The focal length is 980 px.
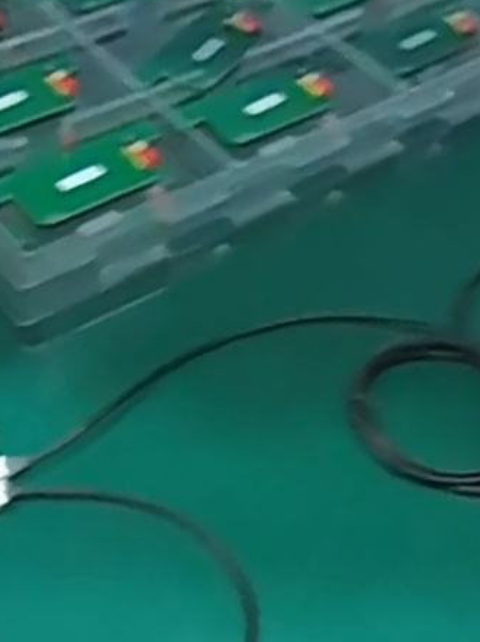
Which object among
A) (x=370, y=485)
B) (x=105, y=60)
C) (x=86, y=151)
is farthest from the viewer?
(x=105, y=60)

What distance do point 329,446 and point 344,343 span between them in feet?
0.244

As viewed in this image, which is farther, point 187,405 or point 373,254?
point 373,254

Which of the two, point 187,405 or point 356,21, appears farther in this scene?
point 356,21

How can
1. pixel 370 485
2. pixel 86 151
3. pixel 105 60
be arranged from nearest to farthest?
pixel 370 485, pixel 86 151, pixel 105 60

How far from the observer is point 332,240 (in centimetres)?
78.3

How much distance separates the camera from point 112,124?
2.293 ft

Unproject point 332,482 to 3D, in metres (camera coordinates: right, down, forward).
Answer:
(0.051, 0.090, 0.537)

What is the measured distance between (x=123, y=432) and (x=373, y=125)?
295mm

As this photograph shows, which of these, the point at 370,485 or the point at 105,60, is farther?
the point at 105,60

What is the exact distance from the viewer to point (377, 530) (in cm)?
51.9

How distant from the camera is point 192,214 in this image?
62.7 centimetres

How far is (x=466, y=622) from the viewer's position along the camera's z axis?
480 millimetres

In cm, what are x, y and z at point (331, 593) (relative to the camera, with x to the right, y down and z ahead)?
(4.7, 13.9, 48.9)

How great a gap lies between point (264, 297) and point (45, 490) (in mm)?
334

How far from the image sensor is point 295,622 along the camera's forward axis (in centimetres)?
47.4

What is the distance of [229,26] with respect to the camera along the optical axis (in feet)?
2.549

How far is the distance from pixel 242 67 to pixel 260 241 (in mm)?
127

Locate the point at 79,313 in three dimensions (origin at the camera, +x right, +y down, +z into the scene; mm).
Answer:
(-98, -4, 596)

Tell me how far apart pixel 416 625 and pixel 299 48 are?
45.3 cm

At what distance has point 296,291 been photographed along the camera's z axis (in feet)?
2.647

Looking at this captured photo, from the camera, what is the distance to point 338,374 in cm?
58.2

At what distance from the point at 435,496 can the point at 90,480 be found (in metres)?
0.189
